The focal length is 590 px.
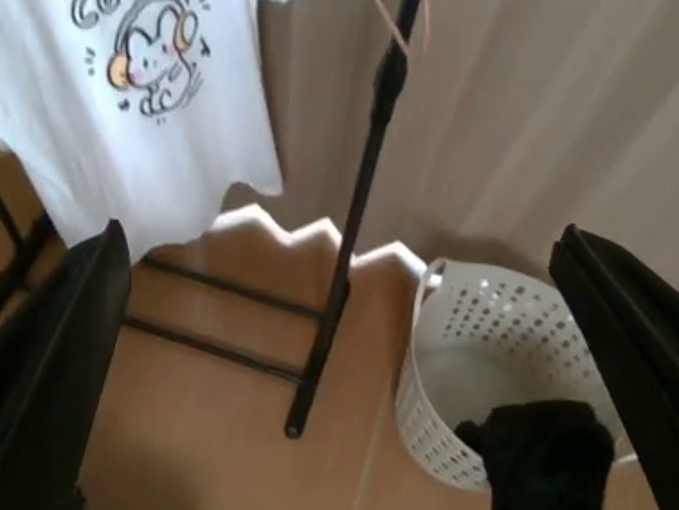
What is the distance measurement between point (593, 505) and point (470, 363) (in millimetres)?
509

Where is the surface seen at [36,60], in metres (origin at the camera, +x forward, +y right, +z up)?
(0.650, -0.344, 0.222)

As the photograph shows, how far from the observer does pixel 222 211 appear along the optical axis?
4.970ft

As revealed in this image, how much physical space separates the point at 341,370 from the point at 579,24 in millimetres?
838

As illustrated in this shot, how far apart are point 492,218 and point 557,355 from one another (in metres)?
0.317

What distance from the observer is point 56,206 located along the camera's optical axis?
80.0 cm

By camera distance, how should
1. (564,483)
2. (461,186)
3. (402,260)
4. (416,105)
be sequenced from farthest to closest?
1. (402,260)
2. (461,186)
3. (416,105)
4. (564,483)

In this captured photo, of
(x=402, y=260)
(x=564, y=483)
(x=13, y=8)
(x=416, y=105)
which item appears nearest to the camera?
(x=13, y=8)

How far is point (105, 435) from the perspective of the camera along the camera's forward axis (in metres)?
1.188

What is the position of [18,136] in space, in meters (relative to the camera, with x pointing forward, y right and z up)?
(0.667, -0.376, 0.140)

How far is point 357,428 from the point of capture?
1.278 metres

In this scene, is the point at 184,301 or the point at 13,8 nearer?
the point at 13,8

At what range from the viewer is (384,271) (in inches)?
59.59

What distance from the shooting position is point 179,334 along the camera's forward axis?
4.327 ft

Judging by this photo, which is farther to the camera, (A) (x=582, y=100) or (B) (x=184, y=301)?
(B) (x=184, y=301)

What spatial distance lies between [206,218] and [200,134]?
213mm

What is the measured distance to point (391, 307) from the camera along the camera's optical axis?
1459 millimetres

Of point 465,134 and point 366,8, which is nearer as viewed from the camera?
point 366,8

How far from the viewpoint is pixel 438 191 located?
1270mm

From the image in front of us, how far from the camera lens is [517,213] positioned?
1224 millimetres

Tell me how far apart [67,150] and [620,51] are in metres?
0.785

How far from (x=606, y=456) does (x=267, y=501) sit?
0.640 m

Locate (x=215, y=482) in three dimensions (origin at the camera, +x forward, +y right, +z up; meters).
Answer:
(1.172, -0.255, -0.466)
